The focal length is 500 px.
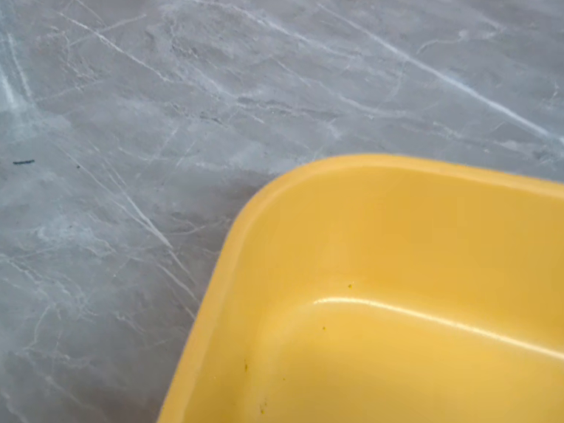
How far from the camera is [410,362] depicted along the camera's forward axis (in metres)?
0.199

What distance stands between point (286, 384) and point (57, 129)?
0.624 feet

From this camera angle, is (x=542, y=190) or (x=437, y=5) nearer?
(x=542, y=190)

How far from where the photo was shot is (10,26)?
1.133 feet

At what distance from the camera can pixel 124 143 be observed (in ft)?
0.887

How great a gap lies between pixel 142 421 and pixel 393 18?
0.987ft

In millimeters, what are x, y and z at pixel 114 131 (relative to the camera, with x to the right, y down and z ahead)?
(-99, -44, 277)

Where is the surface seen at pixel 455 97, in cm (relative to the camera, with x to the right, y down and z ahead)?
(9.5, -6.2, 31.3)

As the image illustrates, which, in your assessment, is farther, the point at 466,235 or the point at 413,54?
the point at 413,54

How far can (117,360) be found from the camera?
190 mm

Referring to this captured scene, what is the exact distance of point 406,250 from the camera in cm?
19.6

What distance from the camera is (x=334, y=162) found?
17.4 centimetres

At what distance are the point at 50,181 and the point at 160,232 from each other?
71mm

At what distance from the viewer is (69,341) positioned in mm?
193

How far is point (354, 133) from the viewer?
287 mm

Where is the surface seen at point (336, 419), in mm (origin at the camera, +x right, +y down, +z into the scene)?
(17, 68, 182)

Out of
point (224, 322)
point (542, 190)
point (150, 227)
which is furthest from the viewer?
point (150, 227)

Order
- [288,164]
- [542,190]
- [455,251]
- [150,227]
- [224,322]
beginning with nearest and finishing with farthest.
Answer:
[224,322] < [542,190] < [455,251] < [150,227] < [288,164]

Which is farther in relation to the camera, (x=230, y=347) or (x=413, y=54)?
(x=413, y=54)

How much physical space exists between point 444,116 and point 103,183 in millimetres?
192

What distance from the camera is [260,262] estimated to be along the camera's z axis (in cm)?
16.9

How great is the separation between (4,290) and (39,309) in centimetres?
2.1

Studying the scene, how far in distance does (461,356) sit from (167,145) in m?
0.169
